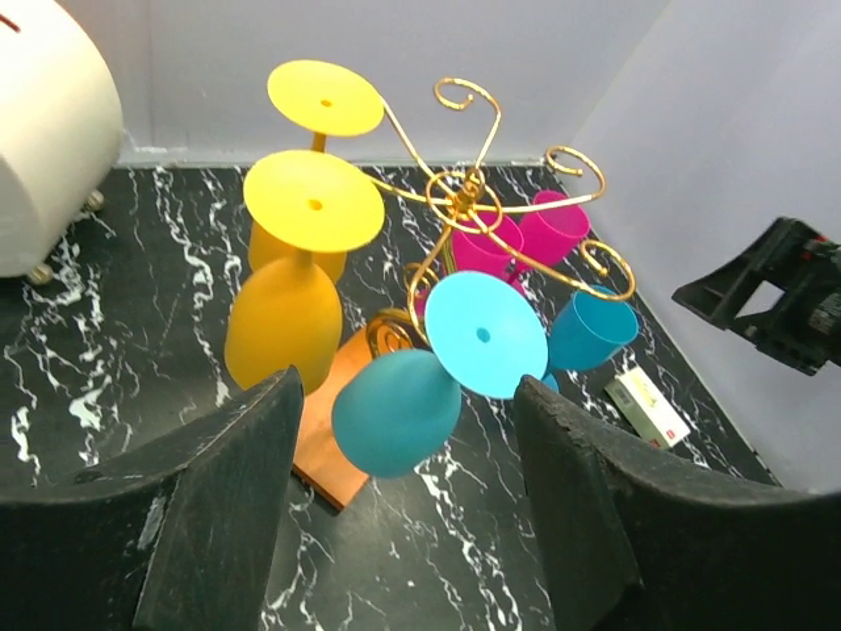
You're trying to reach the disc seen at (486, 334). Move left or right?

right

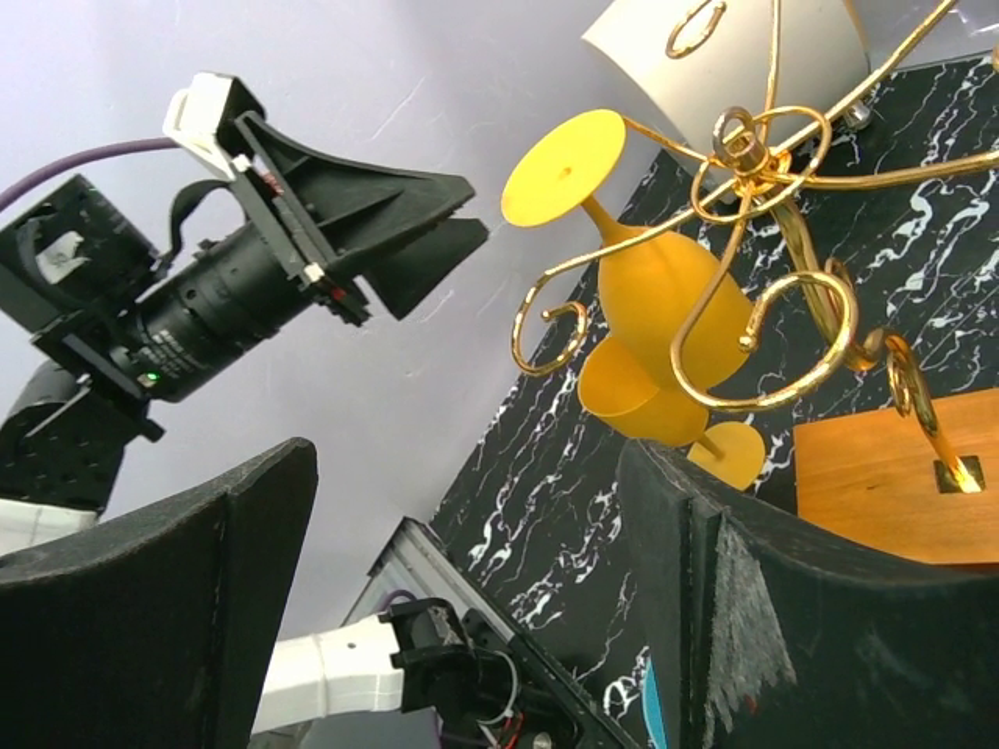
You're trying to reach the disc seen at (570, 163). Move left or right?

right

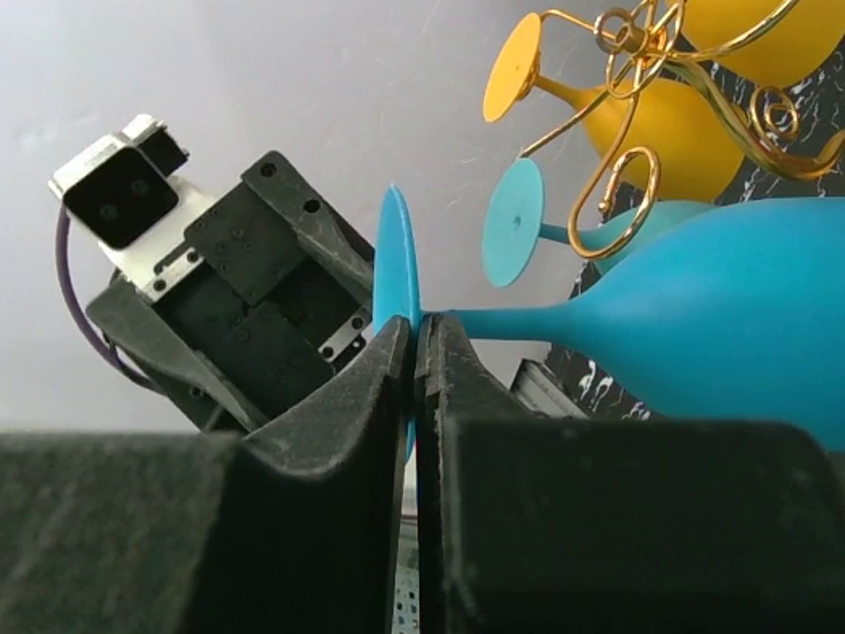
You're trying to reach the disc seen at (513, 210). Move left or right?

right

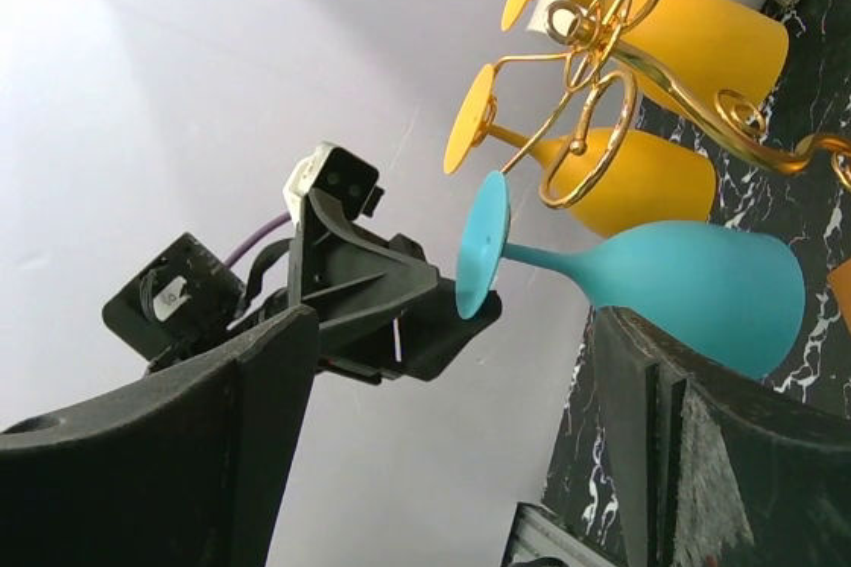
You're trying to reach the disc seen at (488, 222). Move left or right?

right

